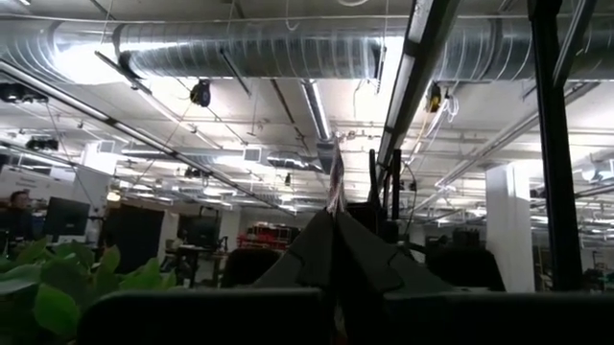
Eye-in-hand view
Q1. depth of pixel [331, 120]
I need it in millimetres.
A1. I'd estimate 4149 mm.

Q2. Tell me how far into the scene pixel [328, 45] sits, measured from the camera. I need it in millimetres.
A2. 2238 mm or so.

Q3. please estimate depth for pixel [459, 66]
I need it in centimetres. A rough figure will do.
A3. 214 cm from the camera.

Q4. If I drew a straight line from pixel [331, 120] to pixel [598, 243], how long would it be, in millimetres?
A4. My estimate is 4649 mm.

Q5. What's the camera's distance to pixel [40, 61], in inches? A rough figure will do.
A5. About 109 in from the camera.

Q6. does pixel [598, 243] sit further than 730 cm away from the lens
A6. No

